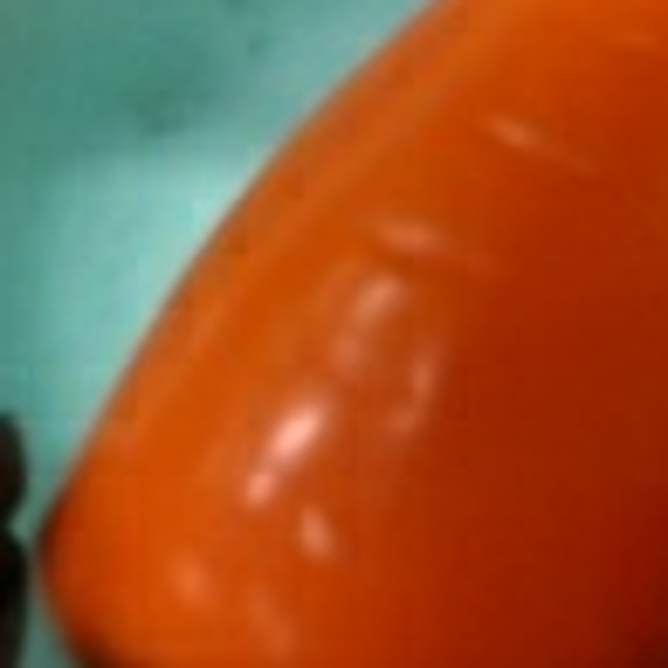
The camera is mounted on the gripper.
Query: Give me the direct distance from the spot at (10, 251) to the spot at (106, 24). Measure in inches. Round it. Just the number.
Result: 1
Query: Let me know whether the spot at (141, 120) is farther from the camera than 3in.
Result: Yes.
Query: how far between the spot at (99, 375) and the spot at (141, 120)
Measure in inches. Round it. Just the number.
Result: 1
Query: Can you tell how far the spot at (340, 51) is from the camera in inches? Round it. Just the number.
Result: 4
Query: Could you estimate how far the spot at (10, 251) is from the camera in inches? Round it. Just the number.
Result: 4
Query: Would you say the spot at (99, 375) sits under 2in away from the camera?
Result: No.
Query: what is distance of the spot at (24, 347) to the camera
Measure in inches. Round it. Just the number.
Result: 4
